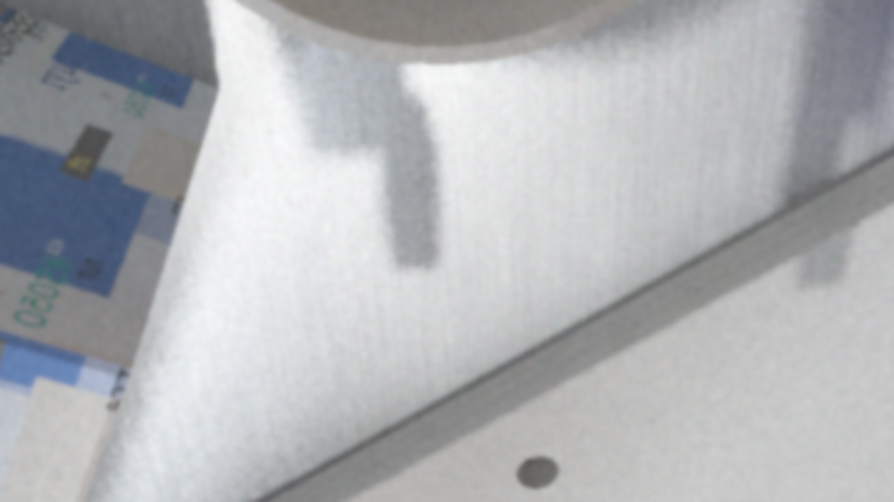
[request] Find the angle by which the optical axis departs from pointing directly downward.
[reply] 29 deg
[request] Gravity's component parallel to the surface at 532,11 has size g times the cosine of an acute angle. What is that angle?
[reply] 0 deg
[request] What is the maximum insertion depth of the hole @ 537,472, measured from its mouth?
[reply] 8 mm
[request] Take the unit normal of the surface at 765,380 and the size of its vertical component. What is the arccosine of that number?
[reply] 0 deg
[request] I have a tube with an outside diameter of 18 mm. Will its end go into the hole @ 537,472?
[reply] No
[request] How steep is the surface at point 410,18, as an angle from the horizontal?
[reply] 90 deg
